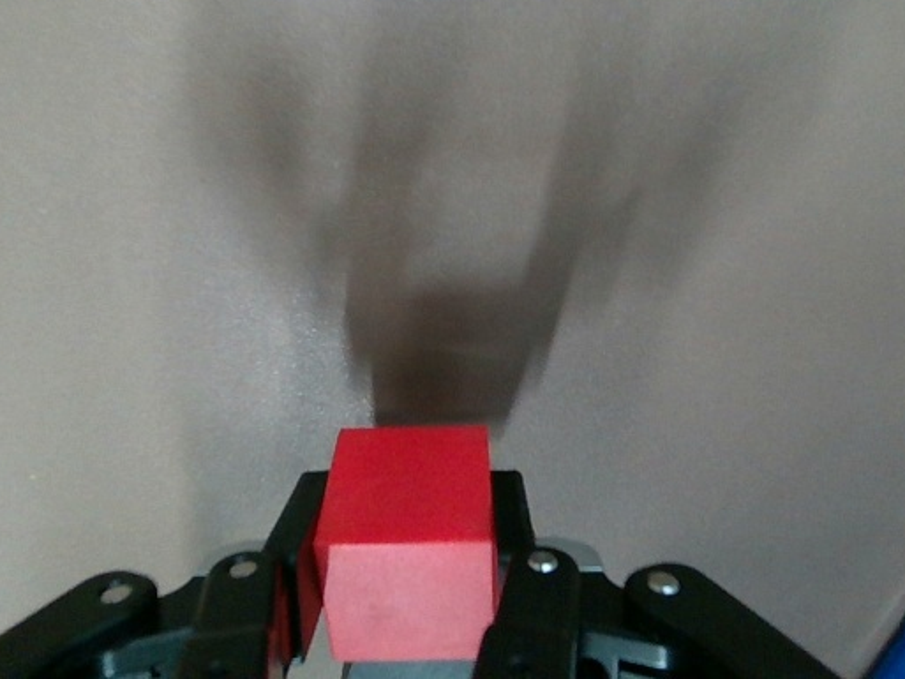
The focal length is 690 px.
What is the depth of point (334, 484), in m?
0.144
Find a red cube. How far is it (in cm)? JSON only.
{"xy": [406, 521], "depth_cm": 13.5}
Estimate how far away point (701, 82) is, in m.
0.156
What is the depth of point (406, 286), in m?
0.175
